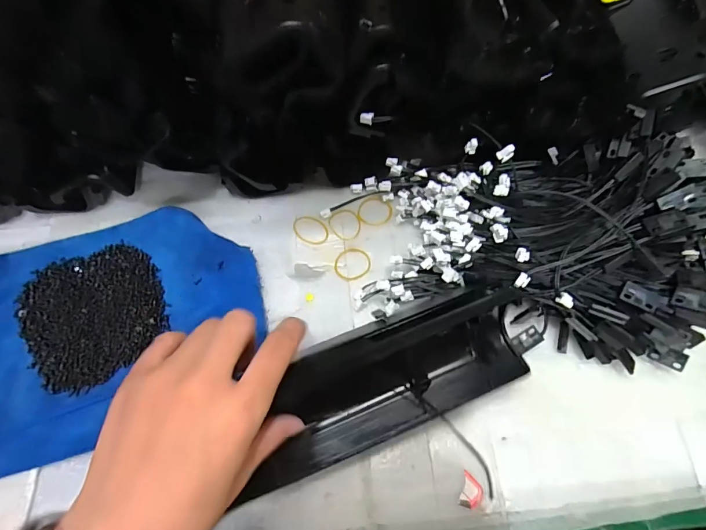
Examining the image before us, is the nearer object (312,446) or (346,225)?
(312,446)

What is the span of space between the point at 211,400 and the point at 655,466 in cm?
30.1

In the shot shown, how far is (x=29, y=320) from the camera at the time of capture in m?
0.318

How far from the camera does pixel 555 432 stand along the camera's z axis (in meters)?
0.291

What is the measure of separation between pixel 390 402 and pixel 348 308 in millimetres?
88

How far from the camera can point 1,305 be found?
1.060 feet

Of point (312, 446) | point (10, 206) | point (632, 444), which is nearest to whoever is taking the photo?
point (312, 446)

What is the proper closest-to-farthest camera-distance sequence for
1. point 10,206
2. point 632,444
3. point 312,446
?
point 312,446 < point 632,444 < point 10,206

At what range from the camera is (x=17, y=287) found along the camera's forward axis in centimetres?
33.2

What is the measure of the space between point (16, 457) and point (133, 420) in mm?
171

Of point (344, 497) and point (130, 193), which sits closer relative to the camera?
point (344, 497)

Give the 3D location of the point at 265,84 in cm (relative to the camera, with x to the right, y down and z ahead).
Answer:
(-6.2, -12.8, 29.0)

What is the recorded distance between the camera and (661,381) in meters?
0.302

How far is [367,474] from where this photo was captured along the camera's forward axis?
0.917ft

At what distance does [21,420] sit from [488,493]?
1.077ft

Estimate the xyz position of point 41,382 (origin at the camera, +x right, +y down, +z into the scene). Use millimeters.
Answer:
(-230, 87, 301)

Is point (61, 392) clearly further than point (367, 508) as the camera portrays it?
Yes

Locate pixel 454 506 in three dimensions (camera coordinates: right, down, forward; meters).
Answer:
(0.067, 0.160, 0.270)

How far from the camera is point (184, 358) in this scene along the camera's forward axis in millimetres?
207

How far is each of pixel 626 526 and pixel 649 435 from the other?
64 millimetres

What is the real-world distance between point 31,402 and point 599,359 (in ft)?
1.373

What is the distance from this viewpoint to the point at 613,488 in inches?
10.93

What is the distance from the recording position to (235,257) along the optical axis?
1.101 ft
